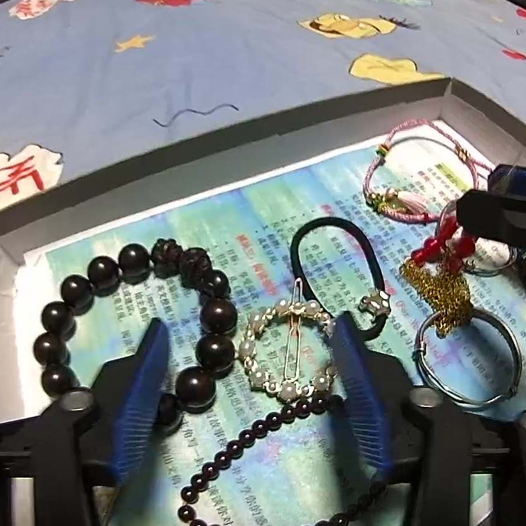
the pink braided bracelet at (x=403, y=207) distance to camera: 7.3 inches
